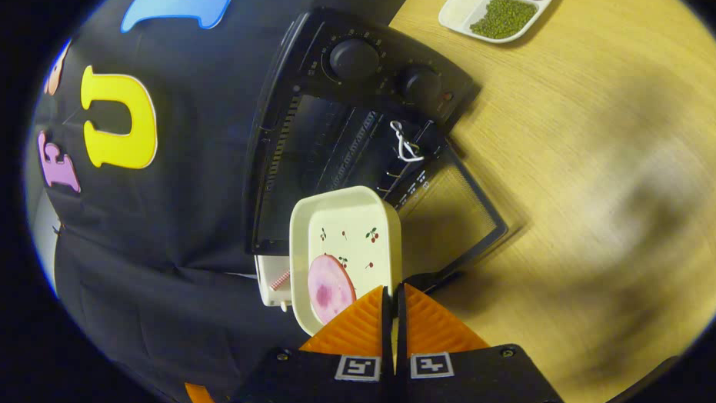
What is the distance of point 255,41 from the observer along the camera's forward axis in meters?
0.33

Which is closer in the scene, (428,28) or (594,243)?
(594,243)

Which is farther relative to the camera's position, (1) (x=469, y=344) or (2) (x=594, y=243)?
(2) (x=594, y=243)

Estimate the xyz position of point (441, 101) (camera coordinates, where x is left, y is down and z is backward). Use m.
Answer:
(-0.076, -0.105, -0.200)

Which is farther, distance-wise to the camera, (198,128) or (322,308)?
(198,128)

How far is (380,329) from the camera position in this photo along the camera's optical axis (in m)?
0.10

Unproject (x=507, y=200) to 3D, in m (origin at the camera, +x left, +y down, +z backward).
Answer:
(-0.126, 0.001, -0.182)

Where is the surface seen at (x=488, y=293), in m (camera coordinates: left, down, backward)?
(-0.118, 0.100, -0.191)

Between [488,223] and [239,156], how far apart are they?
64.2 cm

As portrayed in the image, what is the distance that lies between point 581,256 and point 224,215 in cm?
81.3

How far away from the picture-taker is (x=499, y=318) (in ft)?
0.57

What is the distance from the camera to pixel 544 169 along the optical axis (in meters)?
0.15

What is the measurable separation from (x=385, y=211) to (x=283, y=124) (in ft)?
0.39

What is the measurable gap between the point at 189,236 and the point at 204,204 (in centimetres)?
15.7

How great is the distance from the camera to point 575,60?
10.4 centimetres

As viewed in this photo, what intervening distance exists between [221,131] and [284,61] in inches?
19.51

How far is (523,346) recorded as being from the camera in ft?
0.47

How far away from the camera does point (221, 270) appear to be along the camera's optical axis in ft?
2.60

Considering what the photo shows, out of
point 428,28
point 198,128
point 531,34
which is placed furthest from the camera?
point 198,128

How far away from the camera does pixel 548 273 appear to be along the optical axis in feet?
0.46

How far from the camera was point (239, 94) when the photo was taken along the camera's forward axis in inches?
17.44

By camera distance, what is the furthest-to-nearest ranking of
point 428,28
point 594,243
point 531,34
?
point 428,28, point 531,34, point 594,243

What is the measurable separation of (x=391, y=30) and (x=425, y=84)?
2.26 inches
